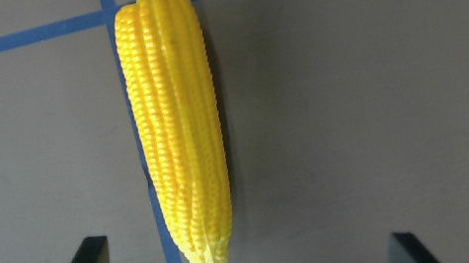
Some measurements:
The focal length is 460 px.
* **horizontal and vertical TCP correction for the corn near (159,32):** 4.1 cm left, 7.4 cm up.
* **sensor-to-corn distance:** 26.2 cm.
